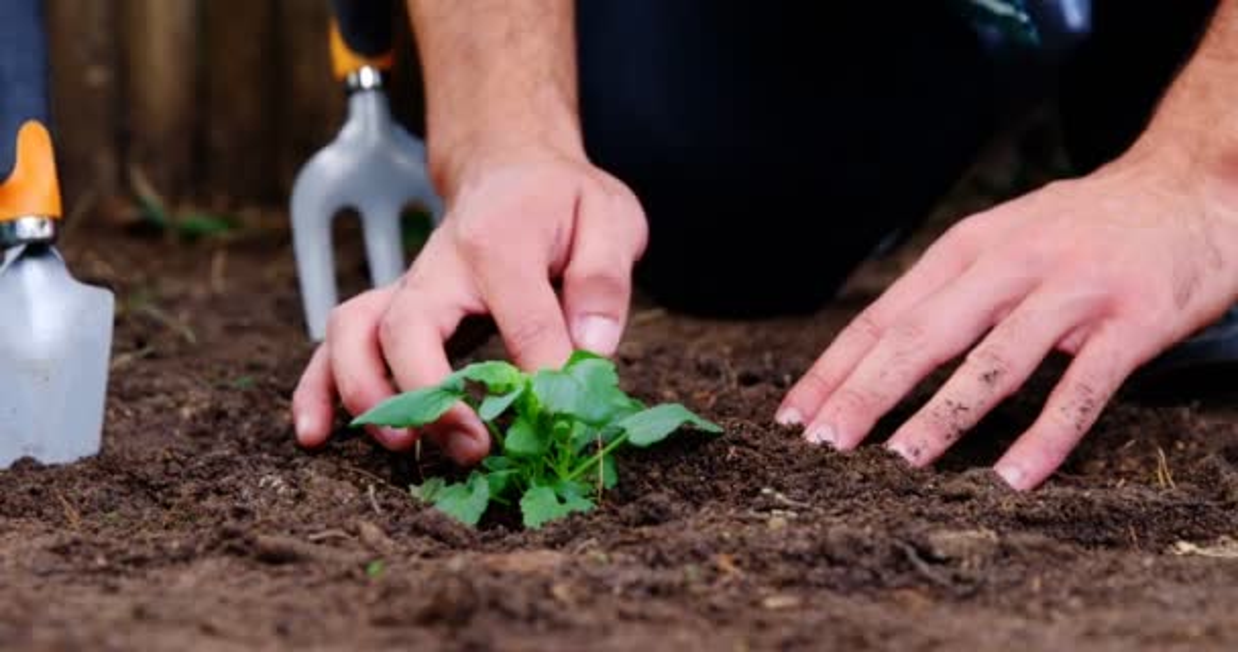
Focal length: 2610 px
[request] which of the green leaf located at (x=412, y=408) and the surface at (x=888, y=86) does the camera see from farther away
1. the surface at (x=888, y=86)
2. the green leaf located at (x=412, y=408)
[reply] 1
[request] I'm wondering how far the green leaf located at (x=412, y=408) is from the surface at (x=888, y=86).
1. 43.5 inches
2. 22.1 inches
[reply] 2
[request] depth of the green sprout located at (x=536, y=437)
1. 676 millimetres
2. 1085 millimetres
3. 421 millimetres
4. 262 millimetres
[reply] 2
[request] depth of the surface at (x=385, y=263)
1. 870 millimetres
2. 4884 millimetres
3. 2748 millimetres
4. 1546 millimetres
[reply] 4
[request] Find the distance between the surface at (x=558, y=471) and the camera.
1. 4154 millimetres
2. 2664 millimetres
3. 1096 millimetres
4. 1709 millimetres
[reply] 3
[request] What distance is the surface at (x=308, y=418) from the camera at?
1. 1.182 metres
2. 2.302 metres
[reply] 1
